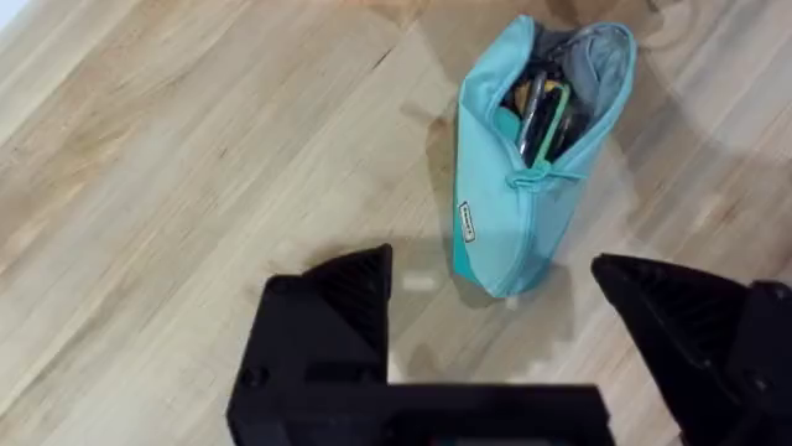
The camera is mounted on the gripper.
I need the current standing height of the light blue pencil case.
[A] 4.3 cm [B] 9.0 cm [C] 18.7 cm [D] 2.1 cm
B
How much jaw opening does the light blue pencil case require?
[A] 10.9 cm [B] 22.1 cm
A
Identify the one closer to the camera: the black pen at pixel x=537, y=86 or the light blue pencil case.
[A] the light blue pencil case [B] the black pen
A
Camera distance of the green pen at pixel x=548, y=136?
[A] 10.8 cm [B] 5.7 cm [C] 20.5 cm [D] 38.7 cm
D
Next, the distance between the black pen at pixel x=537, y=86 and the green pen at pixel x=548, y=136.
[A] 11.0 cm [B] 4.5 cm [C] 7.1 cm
B
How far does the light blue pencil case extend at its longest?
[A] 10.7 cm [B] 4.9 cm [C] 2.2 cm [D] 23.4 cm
D
